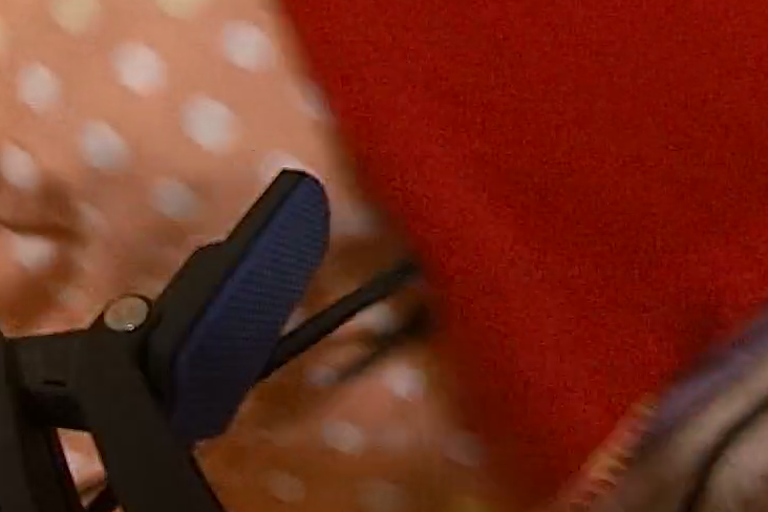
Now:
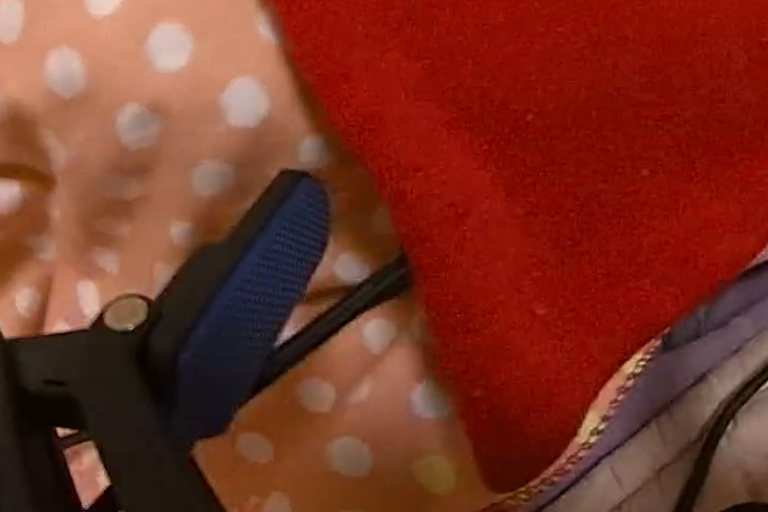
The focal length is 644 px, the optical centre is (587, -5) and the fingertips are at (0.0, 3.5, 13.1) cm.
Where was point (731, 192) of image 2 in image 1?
[742, 234]
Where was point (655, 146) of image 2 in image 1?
[670, 192]
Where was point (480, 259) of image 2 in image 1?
[509, 311]
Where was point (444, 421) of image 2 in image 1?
[472, 460]
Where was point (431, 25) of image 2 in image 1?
[458, 83]
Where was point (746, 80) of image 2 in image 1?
[759, 127]
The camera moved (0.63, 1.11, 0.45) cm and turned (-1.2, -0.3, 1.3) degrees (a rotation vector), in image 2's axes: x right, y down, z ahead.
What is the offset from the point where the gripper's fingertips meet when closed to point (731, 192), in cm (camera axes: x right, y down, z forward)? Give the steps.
Match in image 1: (742, 234)
Lens distortion: too large to triangulate
Estimated depth ≈ 16.6 cm
Right of the camera ≈ 3.9 cm
Down from the camera ≈ 5.4 cm
Offset = (right, down, depth) - fingertips = (3.9, 5.4, 16.6) - (0.0, 3.5, 13.1) = (3.9, 1.9, 3.5) cm
Between the fingers? no
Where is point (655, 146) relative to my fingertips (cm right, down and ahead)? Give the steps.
Match in image 1: (670, 192)
Lens distortion: too large to triangulate
Estimated depth ≈ 15.6 cm
Right of the camera = (x - centre x) · depth / focal length = (655 - 587) · 15.6 / 644 = 1.6 cm
Down from the camera = (y - centre y) · depth / focal length = (146 - (-5)) · 15.6 / 644 = 3.7 cm
Offset = (right, down, depth) - fingertips = (1.6, 3.7, 15.6) - (0.0, 3.5, 13.1) = (1.6, 0.2, 2.5) cm
Between the fingers? no
